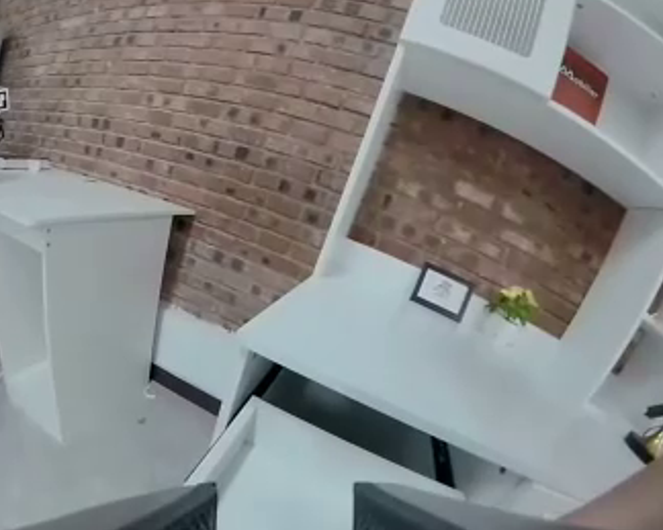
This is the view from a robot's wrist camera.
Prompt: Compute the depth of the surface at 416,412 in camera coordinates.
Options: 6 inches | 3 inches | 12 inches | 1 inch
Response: 12 inches

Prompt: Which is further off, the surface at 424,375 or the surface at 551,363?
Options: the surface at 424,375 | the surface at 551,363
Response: the surface at 551,363

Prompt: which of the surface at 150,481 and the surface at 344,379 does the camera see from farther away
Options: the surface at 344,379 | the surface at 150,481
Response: the surface at 150,481

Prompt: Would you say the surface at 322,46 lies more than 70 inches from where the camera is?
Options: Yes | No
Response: No

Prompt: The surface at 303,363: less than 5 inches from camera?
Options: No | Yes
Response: No

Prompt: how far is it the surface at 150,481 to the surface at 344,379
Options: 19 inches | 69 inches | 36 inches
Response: 36 inches

